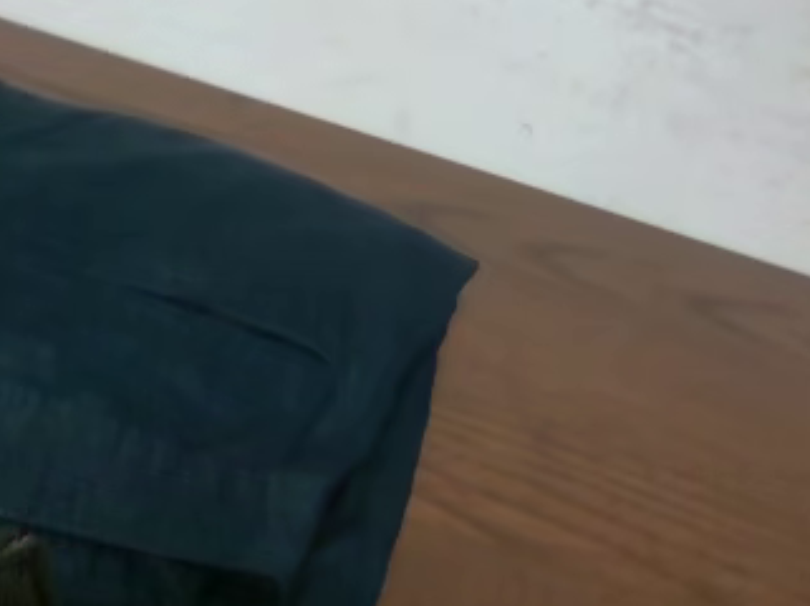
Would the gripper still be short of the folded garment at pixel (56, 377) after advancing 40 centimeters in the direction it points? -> No.
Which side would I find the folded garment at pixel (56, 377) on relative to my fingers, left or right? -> left
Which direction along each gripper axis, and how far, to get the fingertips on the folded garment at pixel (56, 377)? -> 12.5 centimeters left; 7.6 centimeters down; 15.6 centimeters forward.
